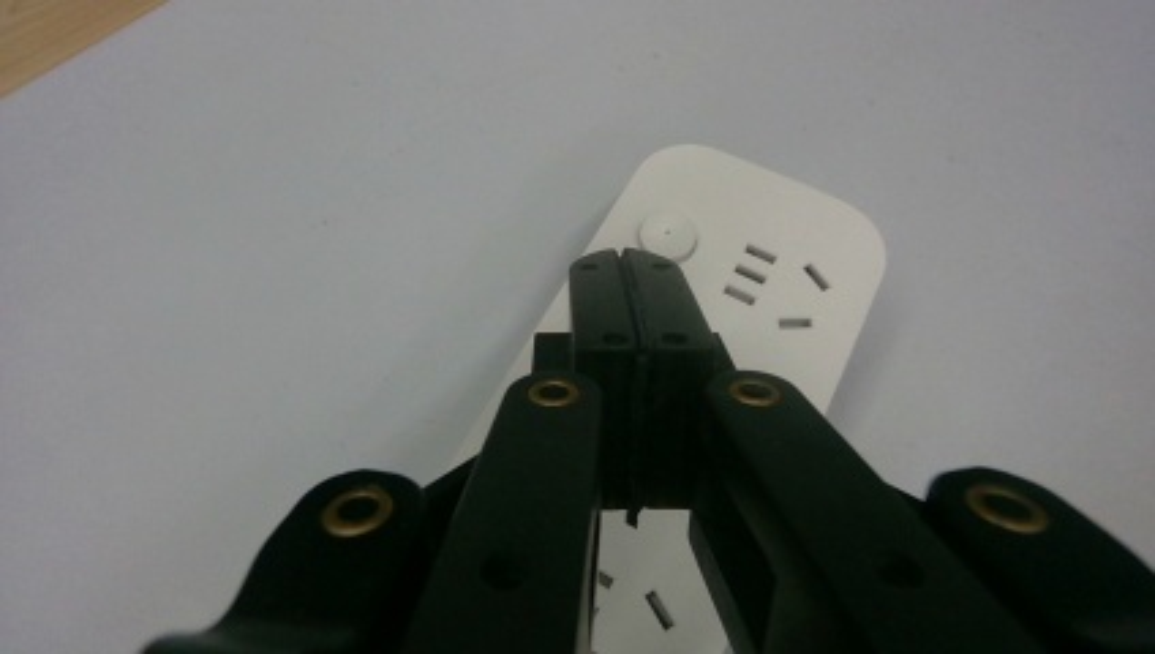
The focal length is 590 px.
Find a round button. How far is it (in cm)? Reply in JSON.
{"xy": [668, 235], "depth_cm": 15.3}
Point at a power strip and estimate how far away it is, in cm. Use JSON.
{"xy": [774, 249], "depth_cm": 15.0}
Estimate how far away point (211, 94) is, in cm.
22.7
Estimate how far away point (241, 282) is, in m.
0.193
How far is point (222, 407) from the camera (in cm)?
17.6
